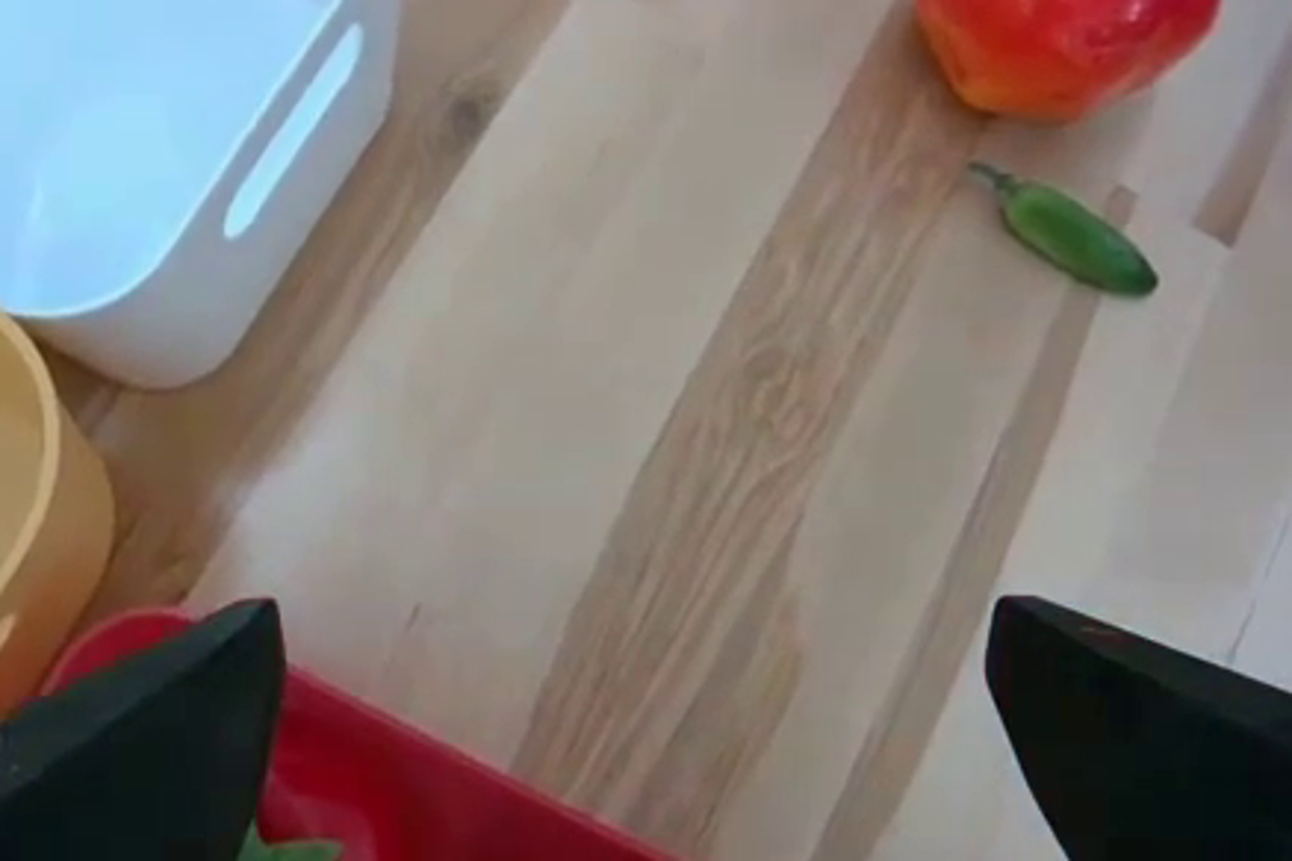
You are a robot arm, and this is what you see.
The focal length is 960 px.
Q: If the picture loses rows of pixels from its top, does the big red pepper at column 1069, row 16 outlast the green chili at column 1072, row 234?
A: no
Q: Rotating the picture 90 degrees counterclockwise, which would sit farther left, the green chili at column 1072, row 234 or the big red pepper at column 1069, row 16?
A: the big red pepper
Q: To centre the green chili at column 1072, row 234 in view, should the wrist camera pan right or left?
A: right
